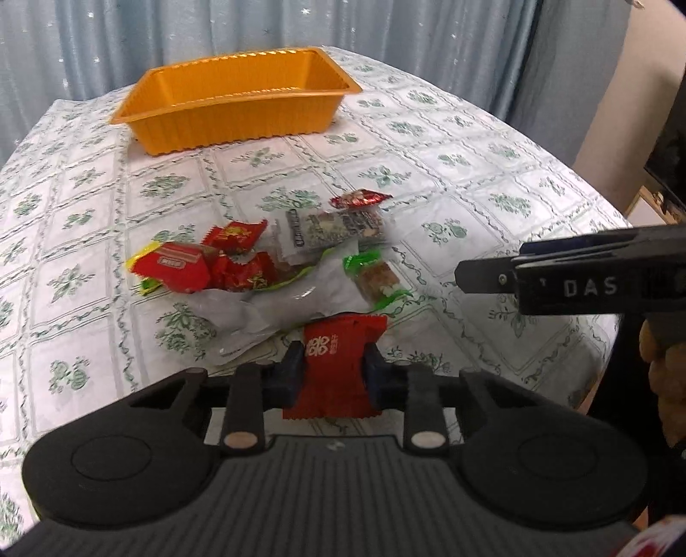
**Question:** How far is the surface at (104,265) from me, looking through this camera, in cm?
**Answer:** approximately 21.1 centimeters

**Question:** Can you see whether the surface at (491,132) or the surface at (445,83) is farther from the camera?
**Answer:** the surface at (445,83)

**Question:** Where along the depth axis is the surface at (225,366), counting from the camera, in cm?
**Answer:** approximately 17.1 centimeters

